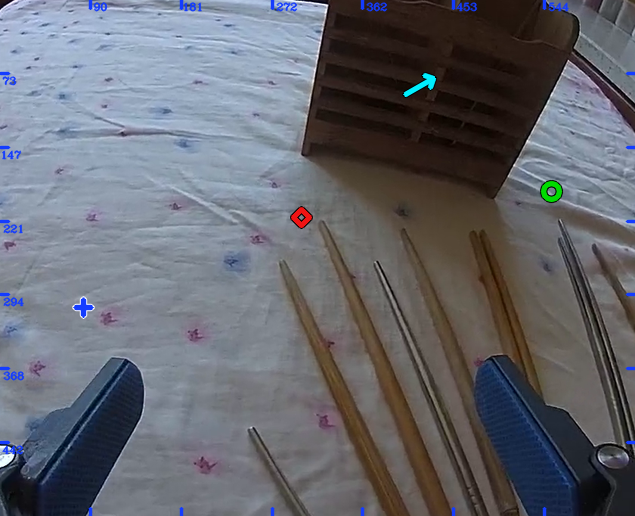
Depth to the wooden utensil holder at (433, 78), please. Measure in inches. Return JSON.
{"value_in": 10.0}

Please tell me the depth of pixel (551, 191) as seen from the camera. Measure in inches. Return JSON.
{"value_in": 13.2}

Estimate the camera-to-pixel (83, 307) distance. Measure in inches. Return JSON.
{"value_in": 7.4}

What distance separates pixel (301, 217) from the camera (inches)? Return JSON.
{"value_in": 10.1}

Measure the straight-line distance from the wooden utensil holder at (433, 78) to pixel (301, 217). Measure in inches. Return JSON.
{"value_in": 4.5}

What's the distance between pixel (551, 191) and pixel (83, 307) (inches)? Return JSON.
{"value_in": 13.1}

